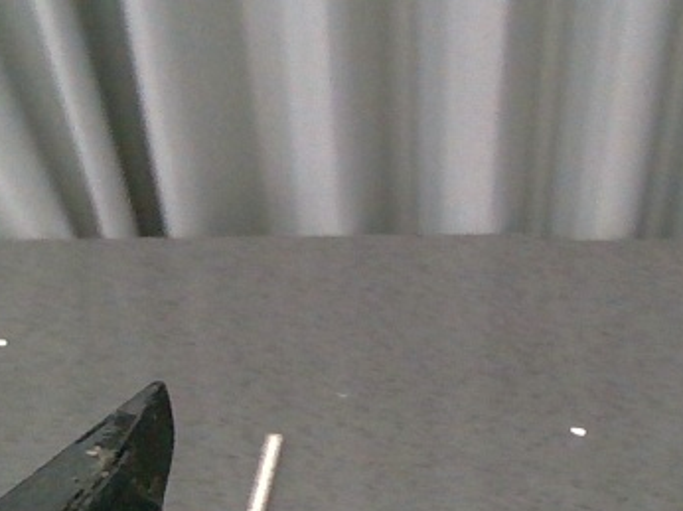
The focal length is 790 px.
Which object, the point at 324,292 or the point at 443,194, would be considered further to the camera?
the point at 443,194

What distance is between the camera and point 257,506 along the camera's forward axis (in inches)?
17.01

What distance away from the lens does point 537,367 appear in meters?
0.509

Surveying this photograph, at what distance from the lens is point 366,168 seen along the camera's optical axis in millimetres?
691

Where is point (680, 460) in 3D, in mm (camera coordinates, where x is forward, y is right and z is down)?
(441, 196, 119)

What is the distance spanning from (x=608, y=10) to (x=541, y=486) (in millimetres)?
368

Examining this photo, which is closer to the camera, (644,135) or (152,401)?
(152,401)

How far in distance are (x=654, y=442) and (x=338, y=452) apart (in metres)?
0.186

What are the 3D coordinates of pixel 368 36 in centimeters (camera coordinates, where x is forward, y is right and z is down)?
(63.8, 2.2, -17.9)

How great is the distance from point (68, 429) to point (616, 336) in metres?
0.358

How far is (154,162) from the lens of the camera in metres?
0.688

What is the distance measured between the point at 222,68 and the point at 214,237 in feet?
0.467

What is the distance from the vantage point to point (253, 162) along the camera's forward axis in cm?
71.0

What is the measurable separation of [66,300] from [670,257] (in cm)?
46.4

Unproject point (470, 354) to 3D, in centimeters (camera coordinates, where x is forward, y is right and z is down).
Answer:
(52.3, 8.7, 6.6)

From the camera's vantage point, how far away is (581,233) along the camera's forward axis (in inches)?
26.00

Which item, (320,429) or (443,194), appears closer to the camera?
(320,429)

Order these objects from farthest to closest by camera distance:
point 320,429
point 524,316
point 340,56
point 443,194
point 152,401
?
point 443,194 → point 340,56 → point 524,316 → point 320,429 → point 152,401

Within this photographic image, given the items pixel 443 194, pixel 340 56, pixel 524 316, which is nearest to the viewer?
pixel 524 316

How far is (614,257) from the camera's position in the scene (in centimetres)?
61.3

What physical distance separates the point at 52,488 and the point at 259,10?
58.2cm

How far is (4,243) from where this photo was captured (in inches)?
25.60

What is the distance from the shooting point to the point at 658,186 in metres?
0.673
